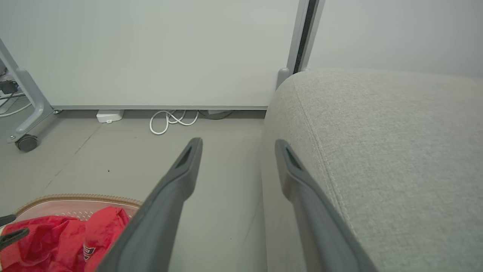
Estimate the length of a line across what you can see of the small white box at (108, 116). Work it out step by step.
Real size ≈ 10.2 cm
Endpoints: (96, 116), (122, 116)
Size in the image = 122 − 96 = 26 px
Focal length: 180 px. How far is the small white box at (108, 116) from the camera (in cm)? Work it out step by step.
Depth = focal length × real size ÷ size in the image = 180 × 10.2 ÷ 26 = 70.6 cm
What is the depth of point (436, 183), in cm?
15.4
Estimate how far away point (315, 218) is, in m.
0.062
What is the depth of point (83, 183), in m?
0.549
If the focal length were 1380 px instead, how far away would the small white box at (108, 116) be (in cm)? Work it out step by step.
Depth = focal length × real size ÷ size in the image = 1380 × 10.2 ÷ 26 = 541.4 cm
